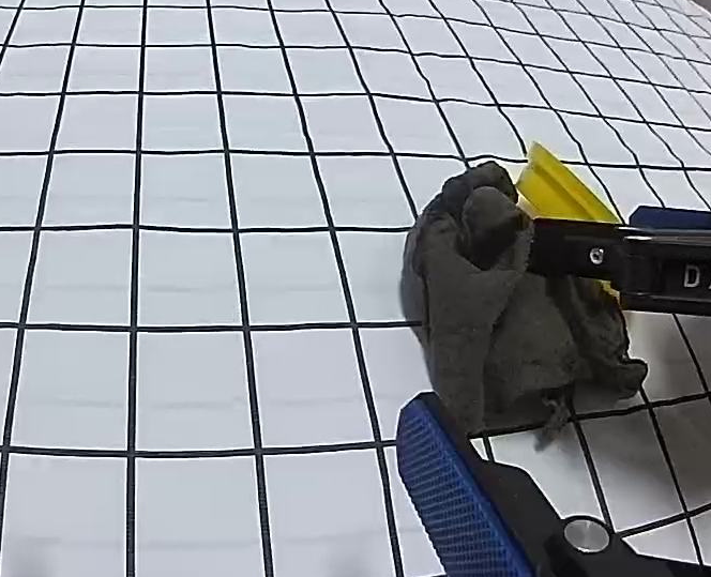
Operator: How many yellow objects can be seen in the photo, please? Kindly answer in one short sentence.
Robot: There is one yellow object.
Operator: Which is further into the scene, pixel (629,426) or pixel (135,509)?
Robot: Pixel (629,426)
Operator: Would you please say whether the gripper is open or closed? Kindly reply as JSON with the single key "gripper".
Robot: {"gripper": "open"}
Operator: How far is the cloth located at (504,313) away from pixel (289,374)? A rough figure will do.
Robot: Around 7 cm
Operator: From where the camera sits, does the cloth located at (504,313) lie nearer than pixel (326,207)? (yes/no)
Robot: Yes
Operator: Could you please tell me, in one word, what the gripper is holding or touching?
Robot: Cloth
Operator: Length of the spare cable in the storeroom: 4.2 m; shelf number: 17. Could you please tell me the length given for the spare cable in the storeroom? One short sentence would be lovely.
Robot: The spare cable is listed as 4.2 m long.
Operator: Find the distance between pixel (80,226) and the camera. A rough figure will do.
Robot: Around 24 cm
